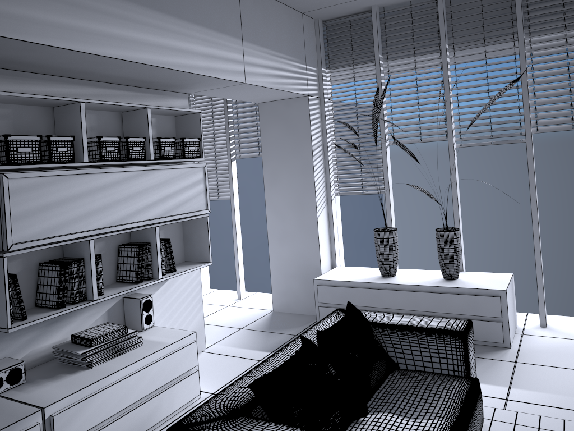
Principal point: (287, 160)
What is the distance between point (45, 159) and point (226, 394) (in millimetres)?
1650

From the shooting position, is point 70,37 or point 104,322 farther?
point 104,322

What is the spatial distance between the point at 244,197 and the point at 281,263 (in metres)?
7.14

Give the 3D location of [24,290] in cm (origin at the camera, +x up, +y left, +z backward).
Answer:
(-77, 154, -291)

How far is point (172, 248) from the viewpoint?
13.1 ft

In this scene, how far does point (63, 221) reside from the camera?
2835 mm

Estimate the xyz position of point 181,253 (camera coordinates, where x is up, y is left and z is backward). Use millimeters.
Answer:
(-772, 869, -4084)

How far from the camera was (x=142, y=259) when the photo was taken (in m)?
3.42

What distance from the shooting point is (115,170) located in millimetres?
3173

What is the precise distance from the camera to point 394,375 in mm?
2819

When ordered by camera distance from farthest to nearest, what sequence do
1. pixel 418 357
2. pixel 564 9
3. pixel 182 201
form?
1. pixel 564 9
2. pixel 182 201
3. pixel 418 357

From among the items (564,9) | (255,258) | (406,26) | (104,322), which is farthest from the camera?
(255,258)

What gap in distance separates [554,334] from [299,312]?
232 centimetres

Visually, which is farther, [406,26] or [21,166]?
[406,26]

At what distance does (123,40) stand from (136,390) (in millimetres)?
2040

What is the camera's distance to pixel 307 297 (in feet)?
16.5

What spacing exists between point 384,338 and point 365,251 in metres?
13.8

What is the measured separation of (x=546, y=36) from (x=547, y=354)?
2.61m

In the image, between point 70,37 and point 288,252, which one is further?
point 288,252

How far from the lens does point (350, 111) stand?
5167mm

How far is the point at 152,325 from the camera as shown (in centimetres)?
353

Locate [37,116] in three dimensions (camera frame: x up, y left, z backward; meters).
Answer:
(0.27, 1.54, -3.05)

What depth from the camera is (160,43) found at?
318cm
